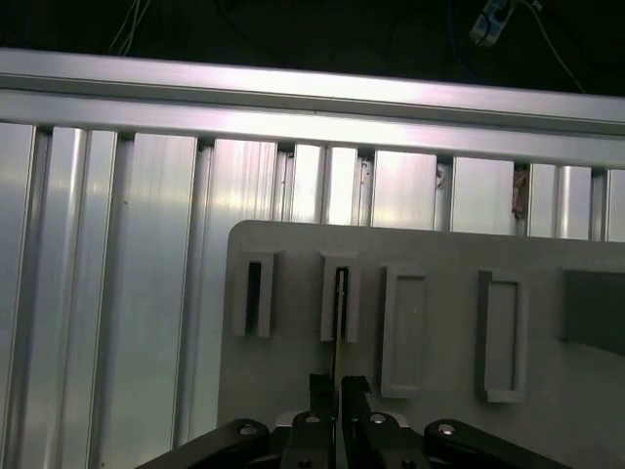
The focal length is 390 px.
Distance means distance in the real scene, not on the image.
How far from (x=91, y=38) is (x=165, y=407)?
1167mm

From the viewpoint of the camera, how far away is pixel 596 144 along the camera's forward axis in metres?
0.196

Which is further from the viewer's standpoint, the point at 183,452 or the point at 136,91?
the point at 136,91

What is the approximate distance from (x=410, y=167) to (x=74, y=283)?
0.576 feet

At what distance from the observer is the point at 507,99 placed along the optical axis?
19.5 centimetres

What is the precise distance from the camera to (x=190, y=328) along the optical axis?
18.9 centimetres

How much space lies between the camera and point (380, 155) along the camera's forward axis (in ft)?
0.637

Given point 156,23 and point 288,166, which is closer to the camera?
point 288,166

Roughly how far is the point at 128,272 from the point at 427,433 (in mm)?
153

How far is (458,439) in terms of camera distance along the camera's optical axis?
98mm

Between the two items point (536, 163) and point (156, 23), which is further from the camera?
point (156, 23)

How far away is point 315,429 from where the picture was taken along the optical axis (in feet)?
0.342

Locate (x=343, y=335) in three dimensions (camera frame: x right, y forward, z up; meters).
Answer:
(0.014, 0.169, -0.041)

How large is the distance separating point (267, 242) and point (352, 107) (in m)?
0.081

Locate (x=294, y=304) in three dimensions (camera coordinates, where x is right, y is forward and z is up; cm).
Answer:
(-0.8, 18.1, -3.0)

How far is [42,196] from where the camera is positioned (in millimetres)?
191

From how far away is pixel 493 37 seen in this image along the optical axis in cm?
103.7
